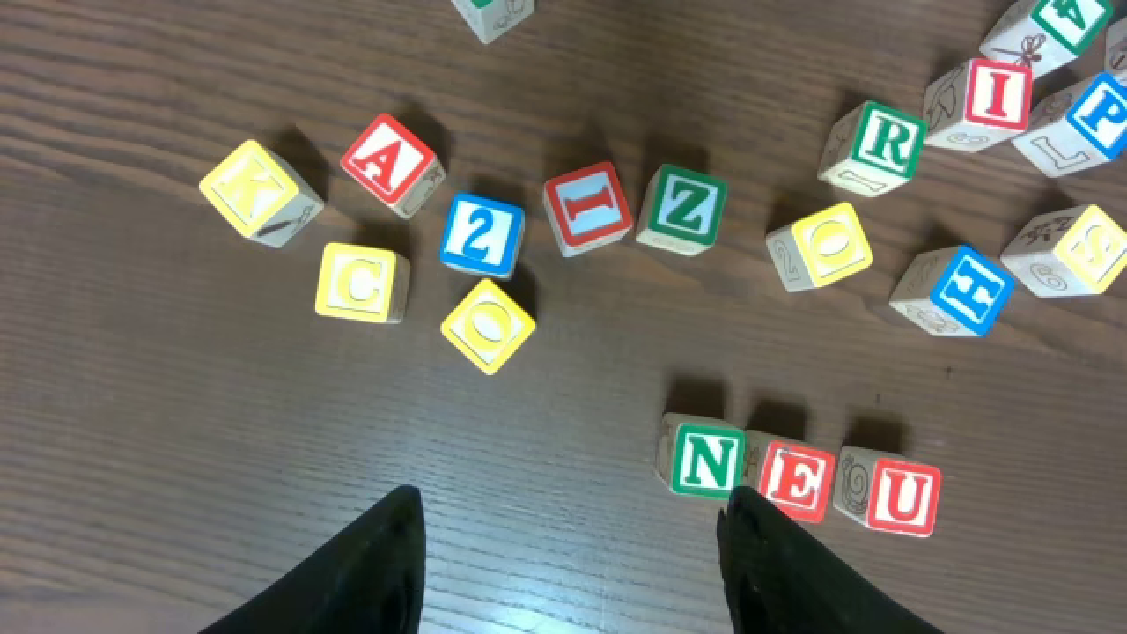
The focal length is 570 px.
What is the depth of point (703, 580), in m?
0.27
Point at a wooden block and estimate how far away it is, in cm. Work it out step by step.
Location: (390, 159)
Endpoints: (372, 192), (418, 139)
Apparent span = √((418 − 372)² + (192 − 139)²) = 70 px
Real span ≈ 2.9 cm
Depth = focal length × real span / apparent span = 570 × 2.9 / 70 = 23.6 cm
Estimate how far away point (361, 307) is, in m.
0.23
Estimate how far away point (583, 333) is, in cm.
26.9
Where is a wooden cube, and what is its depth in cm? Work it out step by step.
Location: (874, 147)
Endpoints: (830, 136), (916, 164)
Apparent span = √((916 − 830)² + (164 − 136)²) = 90 px
Real span ≈ 3.9 cm
Depth = focal length × real span / apparent span = 570 × 3.9 / 90 = 24.7 cm
